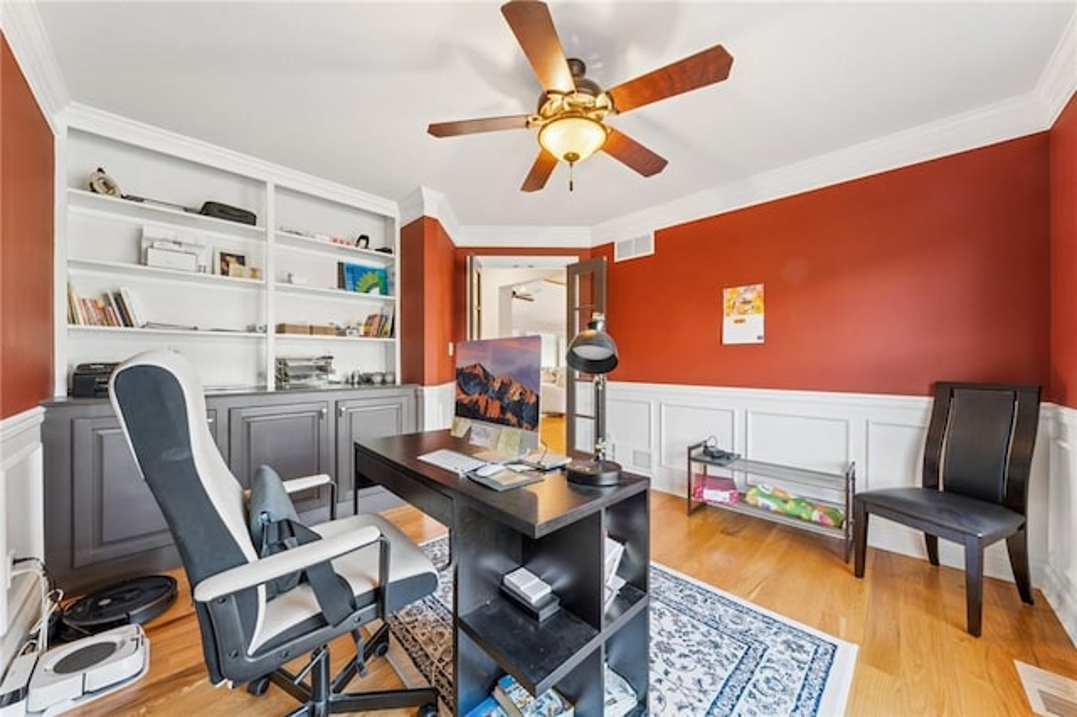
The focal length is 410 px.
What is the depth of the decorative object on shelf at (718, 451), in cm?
300.4
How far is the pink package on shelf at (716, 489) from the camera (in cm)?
290.8
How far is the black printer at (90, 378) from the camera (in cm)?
213.1
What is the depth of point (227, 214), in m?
2.631
